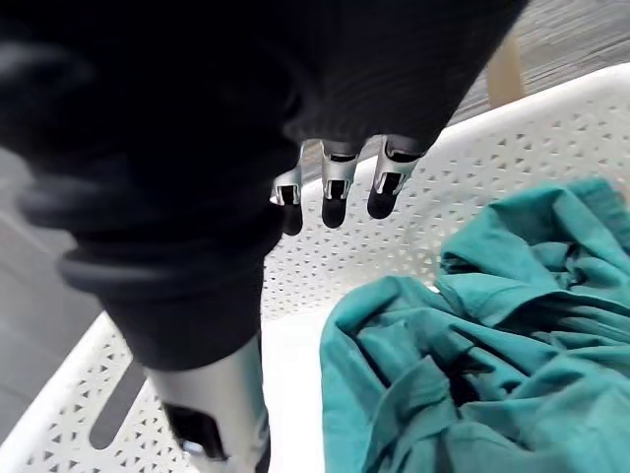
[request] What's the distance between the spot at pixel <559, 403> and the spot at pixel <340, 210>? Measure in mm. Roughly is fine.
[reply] 148 mm
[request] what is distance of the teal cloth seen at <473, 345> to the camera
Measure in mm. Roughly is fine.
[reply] 186 mm
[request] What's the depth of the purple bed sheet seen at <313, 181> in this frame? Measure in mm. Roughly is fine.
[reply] No purple bed sheet in view, so I can't say.
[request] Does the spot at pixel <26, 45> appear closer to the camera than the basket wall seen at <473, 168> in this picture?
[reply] Yes
